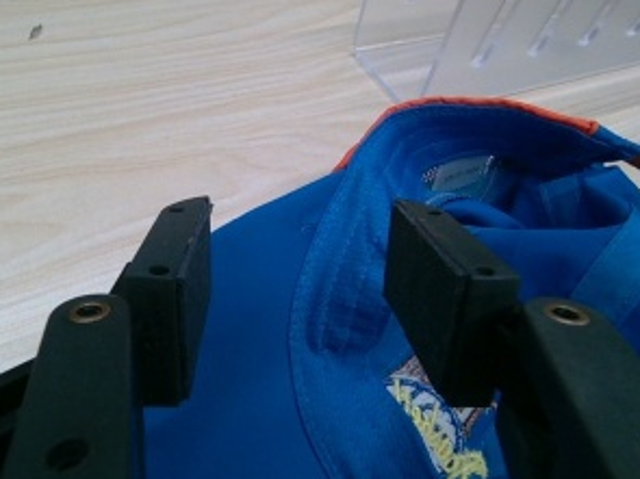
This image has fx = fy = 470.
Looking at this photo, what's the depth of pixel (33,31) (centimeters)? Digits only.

24.4

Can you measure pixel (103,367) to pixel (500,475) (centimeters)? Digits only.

13.4

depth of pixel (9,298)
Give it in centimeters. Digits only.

15.3

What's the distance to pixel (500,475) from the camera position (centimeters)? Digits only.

14.9

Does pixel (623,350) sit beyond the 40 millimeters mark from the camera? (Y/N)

Y

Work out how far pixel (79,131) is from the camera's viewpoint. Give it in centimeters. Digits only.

20.6

